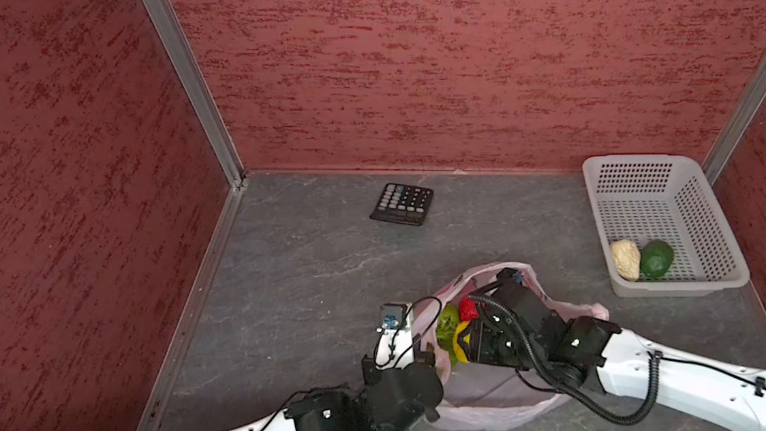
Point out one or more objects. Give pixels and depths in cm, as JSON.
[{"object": "dark green avocado", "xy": [657, 258], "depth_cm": 100.1}, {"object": "white plastic basket", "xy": [669, 198], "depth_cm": 118.1}, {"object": "beige fruit", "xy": [626, 256], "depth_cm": 101.2}]
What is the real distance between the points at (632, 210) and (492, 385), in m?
0.547
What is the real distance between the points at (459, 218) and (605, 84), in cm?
43.8
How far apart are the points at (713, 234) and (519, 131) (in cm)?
47.8
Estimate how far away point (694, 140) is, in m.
1.201
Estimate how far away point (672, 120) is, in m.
1.152
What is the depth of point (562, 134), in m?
1.182
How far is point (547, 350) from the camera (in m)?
0.616
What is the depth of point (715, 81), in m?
1.074
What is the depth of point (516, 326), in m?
0.611
